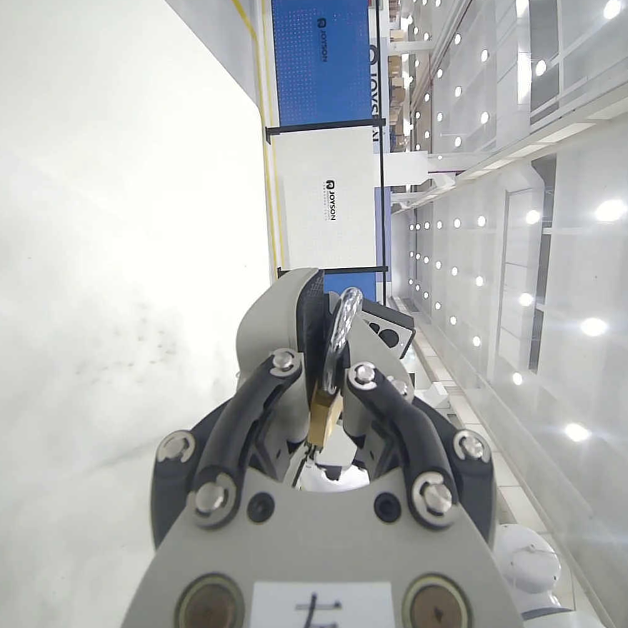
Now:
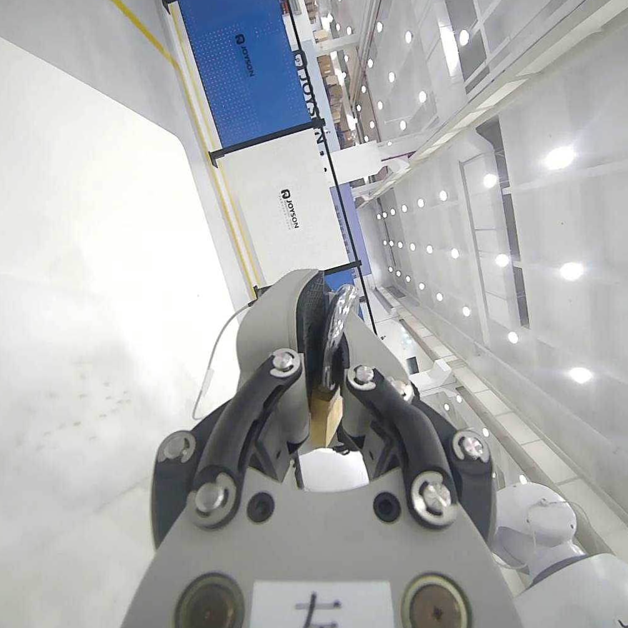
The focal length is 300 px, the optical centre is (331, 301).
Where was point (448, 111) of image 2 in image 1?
[507, 138]
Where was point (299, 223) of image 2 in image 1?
[336, 216]
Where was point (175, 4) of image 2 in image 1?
out of view
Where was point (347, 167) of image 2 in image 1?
[392, 171]
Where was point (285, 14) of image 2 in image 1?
[370, 7]
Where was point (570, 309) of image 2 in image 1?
[583, 364]
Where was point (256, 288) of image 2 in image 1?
[279, 270]
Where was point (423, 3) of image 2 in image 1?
[508, 25]
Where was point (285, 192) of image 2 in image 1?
[329, 182]
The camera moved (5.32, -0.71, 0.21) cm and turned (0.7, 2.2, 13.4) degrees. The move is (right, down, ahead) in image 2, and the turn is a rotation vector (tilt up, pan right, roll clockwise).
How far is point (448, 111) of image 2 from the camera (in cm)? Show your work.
Match in image 1: (507, 138)
Lens distortion: too large to triangulate
Depth by eye ≈ 453.8 cm
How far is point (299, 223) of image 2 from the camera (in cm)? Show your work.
Match in image 1: (336, 216)
Lens distortion: small
With the camera's turn undone = (336, 216) rotated by (-0.7, -2.2, -13.4) degrees = (305, 222)
Disparity in x = 305 − 299 = 6 px, too small to triangulate
Depth by eye ≈ 299.7 cm
